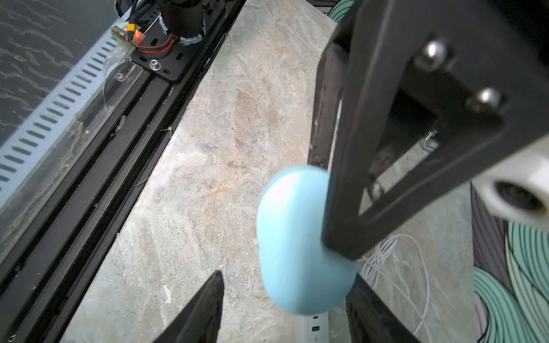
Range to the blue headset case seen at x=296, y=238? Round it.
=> 3 inches
